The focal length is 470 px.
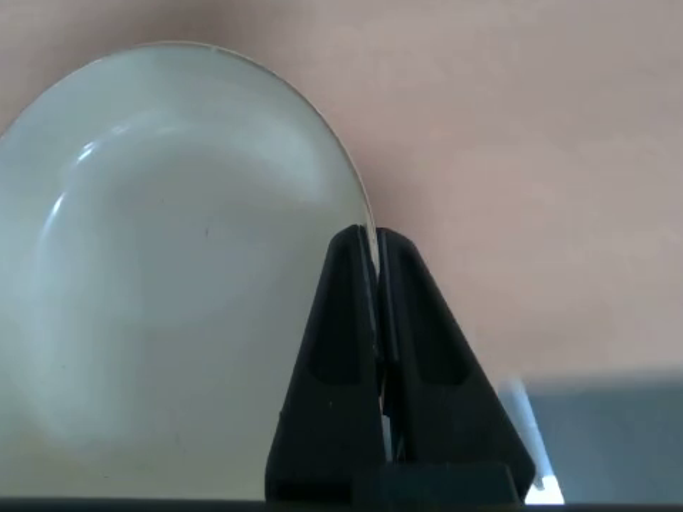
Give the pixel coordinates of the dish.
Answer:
(154, 270)

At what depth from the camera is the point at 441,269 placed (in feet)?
0.64

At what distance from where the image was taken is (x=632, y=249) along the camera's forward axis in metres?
0.19

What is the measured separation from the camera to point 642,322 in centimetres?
18.4

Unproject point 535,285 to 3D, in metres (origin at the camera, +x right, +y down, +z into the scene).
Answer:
(0.079, 0.012, 0.190)

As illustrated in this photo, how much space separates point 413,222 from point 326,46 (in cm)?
9.0

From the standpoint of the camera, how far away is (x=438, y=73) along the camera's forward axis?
20.3 cm

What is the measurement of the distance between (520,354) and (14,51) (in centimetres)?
28.5

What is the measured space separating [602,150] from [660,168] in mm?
23

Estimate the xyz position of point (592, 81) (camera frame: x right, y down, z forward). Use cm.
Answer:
(10.5, -7.3, 19.4)

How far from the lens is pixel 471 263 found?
7.67 inches

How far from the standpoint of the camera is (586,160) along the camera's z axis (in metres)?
0.19

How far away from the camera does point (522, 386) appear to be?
18.8cm

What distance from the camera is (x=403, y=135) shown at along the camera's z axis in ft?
0.67
